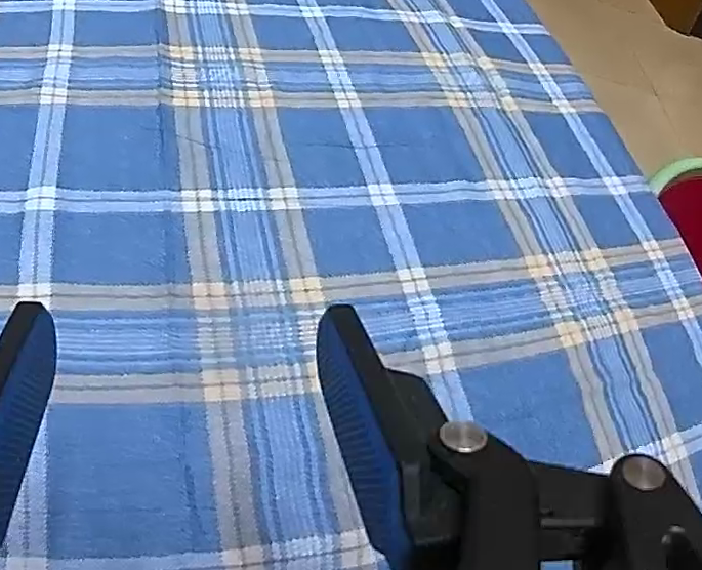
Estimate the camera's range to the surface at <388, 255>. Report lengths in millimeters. 275 millimeters.
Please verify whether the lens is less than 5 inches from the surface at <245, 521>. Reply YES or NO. NO.
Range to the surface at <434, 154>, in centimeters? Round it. 32 centimeters.
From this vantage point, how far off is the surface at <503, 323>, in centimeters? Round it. 27 centimeters.
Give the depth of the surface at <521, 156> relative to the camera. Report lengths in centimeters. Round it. 34 centimeters.
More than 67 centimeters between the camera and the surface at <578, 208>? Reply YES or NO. NO.
